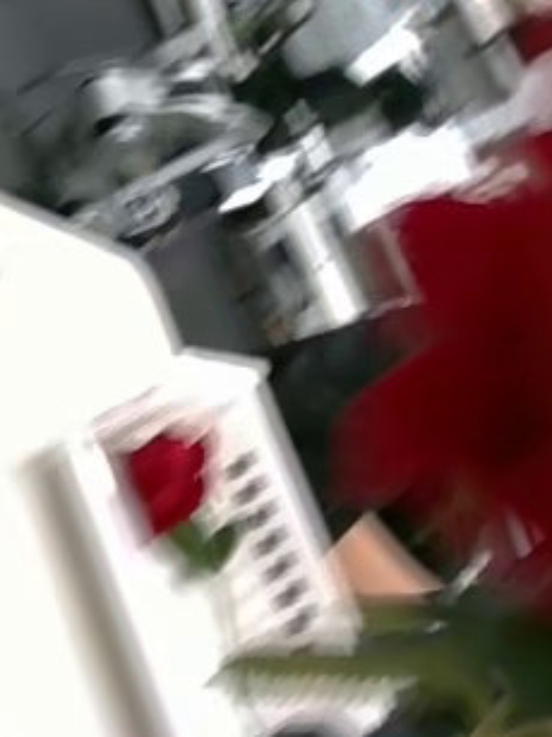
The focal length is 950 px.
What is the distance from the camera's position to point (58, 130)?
2409 mm

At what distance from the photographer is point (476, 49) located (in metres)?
5.352

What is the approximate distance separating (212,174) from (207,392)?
1.461m

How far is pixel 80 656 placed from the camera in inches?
24.14

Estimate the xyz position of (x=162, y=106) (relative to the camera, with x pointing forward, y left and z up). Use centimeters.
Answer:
(213.8, 26.3, 60.6)

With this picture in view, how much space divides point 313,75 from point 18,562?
74.24 inches

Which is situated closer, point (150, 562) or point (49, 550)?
point (49, 550)

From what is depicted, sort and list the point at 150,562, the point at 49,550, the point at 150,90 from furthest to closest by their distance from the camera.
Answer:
1. the point at 150,90
2. the point at 150,562
3. the point at 49,550

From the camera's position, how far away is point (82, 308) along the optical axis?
0.872 meters

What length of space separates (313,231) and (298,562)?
8.293 feet

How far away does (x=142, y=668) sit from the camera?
63.7 cm

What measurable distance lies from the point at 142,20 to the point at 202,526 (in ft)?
16.573

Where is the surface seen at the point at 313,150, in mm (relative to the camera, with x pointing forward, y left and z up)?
(2279, -87, 529)

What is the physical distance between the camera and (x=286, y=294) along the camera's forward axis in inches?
196.49

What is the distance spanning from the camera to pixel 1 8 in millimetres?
3435

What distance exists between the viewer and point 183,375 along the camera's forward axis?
0.688 metres

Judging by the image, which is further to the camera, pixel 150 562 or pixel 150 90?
pixel 150 90

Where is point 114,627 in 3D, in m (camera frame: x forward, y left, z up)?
(0.672, 0.116, -0.185)

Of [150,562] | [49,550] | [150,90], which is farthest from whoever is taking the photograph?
[150,90]

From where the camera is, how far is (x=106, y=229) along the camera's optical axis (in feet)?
7.818

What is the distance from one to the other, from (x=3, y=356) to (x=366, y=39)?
1.764 meters

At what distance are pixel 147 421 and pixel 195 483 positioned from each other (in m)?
0.063
